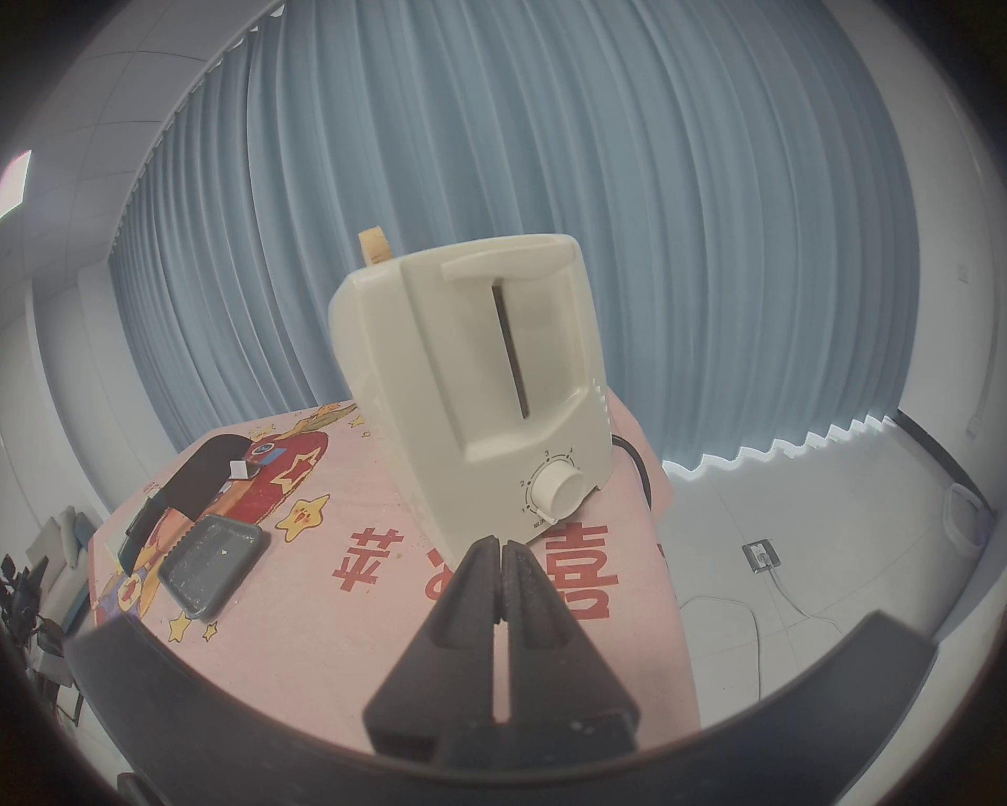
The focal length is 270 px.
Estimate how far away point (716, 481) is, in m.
0.973
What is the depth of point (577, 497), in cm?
13.5
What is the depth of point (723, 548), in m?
0.721
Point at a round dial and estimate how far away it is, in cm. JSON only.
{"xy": [554, 488], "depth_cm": 12.4}
